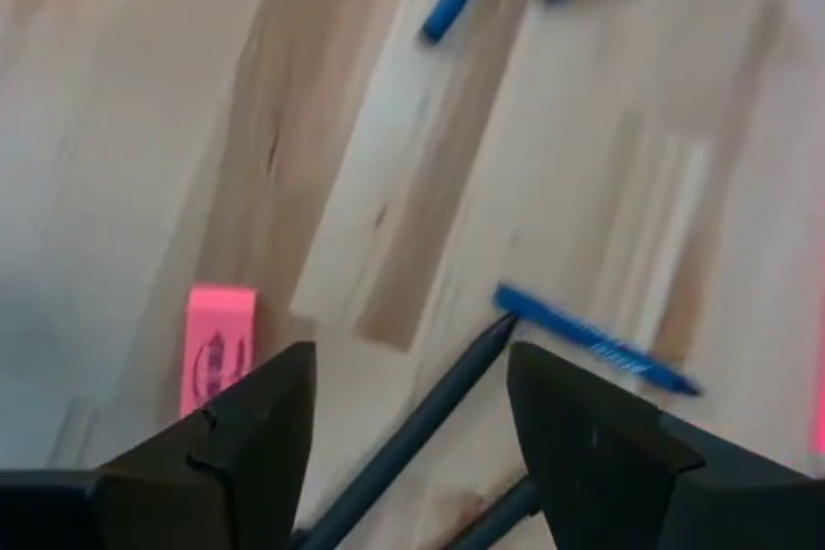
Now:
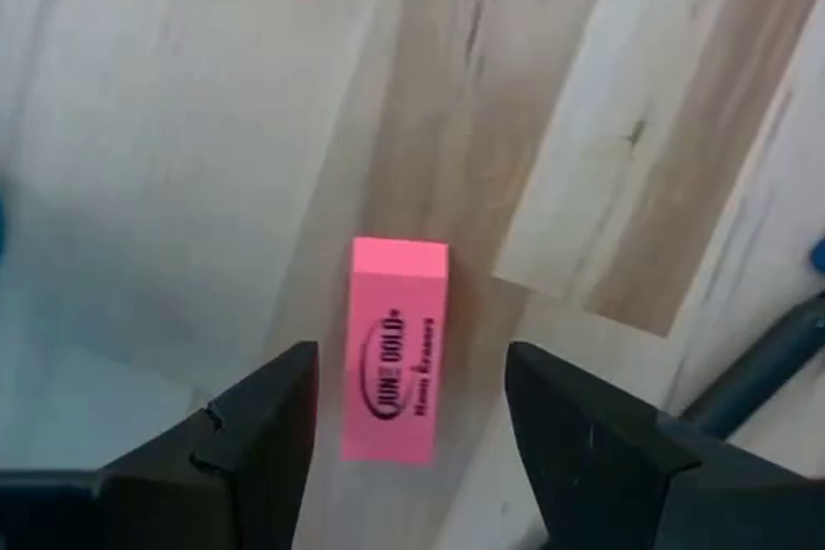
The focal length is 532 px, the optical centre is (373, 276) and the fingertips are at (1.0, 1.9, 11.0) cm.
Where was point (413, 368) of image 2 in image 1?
[230, 375]
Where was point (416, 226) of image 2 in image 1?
[235, 280]
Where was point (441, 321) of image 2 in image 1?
[250, 343]
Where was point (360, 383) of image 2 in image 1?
[193, 387]
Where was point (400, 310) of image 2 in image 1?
[222, 335]
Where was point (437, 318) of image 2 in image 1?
[248, 341]
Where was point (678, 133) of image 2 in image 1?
[406, 219]
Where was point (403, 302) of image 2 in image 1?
[224, 329]
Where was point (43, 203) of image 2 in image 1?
out of view
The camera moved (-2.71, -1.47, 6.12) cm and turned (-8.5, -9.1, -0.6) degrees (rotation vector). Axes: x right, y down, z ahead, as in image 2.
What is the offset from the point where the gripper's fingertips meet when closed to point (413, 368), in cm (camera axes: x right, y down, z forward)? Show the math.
Match in image 1: (230, 375)
Lens distortion: small
Without the rotation = (230, 375) rotated by (8.5, 9.1, 0.6) degrees = (319, 292)
Parallax in x = 319 - 413 = -94 px
Pixels from centre = 319 - 373 = -54 px
Depth = (focal length · move right - pixels from centre · move ahead) / parallax = (532 · (-2.71) - (-54) · 6.12) / (-94) = (-1441.72 - (-330.48)) / (-94) = -1111.24 / (-94) = 11.8 cm
Right of the camera = (x - centre x) · depth / focal length = (413 - 373) · 11.8 / 532 = 0.9 cm
Down from the camera = (y - centre y) · depth / focal length = (368 - 276) · 11.8 / 532 = 2.0 cm
Offset = (right, down, depth) - fingertips = (0.9, 2.0, 11.8) - (1.0, 1.9, 11.0) = (-0.1, 0.1, 0.8) cm
Would closing now pinch that exact spot? maybe
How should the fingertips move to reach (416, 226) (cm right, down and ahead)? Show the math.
Match in image 1: (235, 280)
Lens distortion: small
Without the rotation = (235, 280) rotated by (8.5, 9.1, 0.6) degrees = (322, 200)
Parallax in x = 322 - 416 = -94 px
Pixels from centre = 322 - 373 = -51 px
Depth = (focal length · move right - pixels from centre · move ahead) / parallax = (532 · (-2.71) - (-51) · 6.12) / (-94) = (-1441.72 - (-312.12)) / (-94) = -1129.6 / (-94) = 12.0 cm
Right of the camera = (x - centre x) · depth / focal length = (416 - 373) · 12.0 / 532 = 1.0 cm
Down from the camera = (y - centre y) · depth / focal length = (226 - 276) · 12.0 / 532 = -1.1 cm
Offset = (right, down, depth) - fingertips = (1.0, -1.1, 12.0) - (1.0, 1.9, 11.0) = (0.0, -3.0, 1.0) cm
Would closing now pinch that exact spot? no
